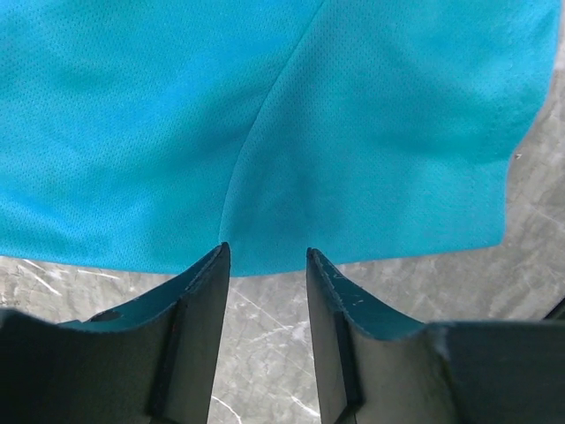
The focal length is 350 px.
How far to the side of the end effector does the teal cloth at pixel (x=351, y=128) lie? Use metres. Right 0.035 metres
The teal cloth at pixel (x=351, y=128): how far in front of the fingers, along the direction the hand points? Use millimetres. 40 millimetres
